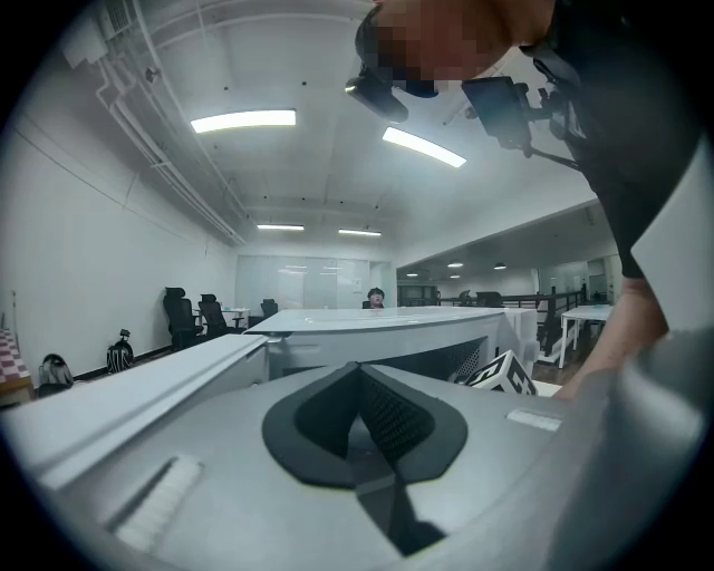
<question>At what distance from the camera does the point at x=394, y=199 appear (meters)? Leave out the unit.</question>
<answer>4.54</answer>
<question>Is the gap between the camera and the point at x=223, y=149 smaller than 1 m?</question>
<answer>No</answer>
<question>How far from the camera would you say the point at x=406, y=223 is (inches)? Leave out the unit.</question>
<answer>226</answer>
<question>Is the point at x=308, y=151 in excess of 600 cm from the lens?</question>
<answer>No</answer>
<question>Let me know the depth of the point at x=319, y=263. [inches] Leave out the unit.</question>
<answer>228</answer>
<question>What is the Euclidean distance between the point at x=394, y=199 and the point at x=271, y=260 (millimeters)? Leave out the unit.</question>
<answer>4418</answer>
